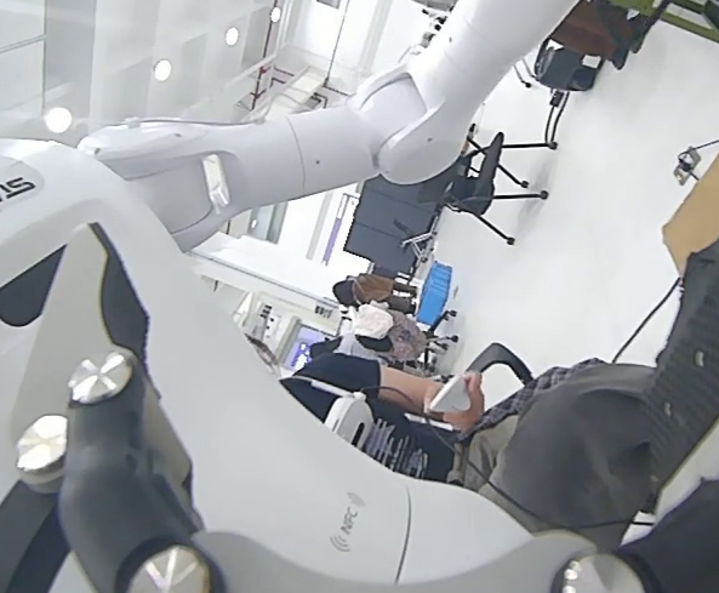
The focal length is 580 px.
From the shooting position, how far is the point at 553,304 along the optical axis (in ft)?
9.038

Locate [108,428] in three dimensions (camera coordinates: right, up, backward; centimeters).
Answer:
(-3.3, -1.7, -8.1)

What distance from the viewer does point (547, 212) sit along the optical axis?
11.064 ft

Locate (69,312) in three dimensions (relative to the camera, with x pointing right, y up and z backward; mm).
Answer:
(-51, -3, -105)

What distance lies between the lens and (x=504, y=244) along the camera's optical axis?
407.9 cm

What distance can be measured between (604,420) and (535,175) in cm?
331.4

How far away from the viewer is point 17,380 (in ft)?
0.971

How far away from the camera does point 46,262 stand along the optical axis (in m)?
0.328

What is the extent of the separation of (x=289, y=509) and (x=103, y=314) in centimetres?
28.4

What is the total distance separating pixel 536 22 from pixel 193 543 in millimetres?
491

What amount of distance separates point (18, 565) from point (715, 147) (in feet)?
6.875

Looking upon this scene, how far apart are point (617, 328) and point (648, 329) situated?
18.9 cm

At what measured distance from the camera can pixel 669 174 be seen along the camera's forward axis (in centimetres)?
201.2

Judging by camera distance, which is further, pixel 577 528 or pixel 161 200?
pixel 577 528

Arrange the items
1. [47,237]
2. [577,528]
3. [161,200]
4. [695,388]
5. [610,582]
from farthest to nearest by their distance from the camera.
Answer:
[577,528], [161,200], [47,237], [695,388], [610,582]

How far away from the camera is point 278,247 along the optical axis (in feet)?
18.641

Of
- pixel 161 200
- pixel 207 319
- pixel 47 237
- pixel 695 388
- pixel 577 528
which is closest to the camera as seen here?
pixel 695 388

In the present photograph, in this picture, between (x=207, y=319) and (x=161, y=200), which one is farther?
(x=161, y=200)

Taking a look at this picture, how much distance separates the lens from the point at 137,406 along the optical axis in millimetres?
87

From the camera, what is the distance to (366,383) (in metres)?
1.227

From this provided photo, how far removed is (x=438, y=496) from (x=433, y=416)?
813 millimetres

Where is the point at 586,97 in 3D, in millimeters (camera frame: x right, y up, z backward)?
(1358, 1195, -3368)

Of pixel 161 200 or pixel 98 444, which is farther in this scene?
pixel 161 200
